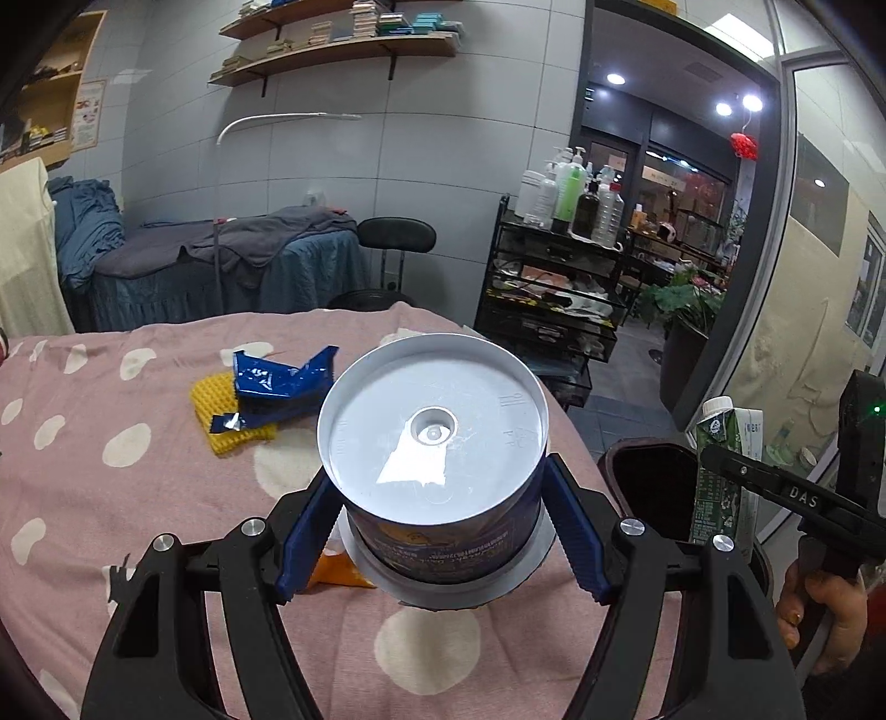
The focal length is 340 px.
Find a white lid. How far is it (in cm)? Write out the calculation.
Pixel: (432, 428)
Endpoints: (319, 452), (546, 406)
Size in the image = √((546 − 319)² + (452 − 406)²) = 232 px
True size ≈ 6.7 cm
Depth = focal length × true size / size in the image = 340 × 6.7 / 232 = 9.8 cm
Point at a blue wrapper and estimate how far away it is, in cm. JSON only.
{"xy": [272, 391], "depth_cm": 25.4}
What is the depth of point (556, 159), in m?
0.936
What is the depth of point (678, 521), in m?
0.399
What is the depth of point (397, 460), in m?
0.090
